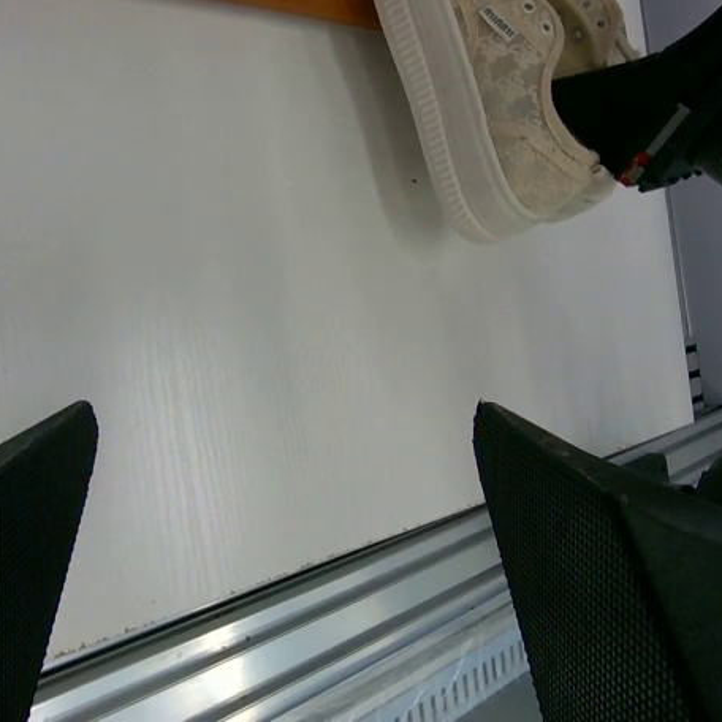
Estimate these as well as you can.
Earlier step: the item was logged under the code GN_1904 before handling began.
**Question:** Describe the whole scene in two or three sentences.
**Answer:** A pale tabletop with a faint grain fills most of the view, with ridged silver metal rails along its lower edge. At the top right, a black gripper is at the opening of a beige patterned shoe with a thick pale sole. Two dark textured gripper fingers reach in from the lower left and lower right.

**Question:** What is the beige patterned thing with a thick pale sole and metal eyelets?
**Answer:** A sneaker

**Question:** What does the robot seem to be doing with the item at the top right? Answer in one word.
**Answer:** Handling

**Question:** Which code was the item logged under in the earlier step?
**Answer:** GN_1904

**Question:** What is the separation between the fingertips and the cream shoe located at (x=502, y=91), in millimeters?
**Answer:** 282 millimeters

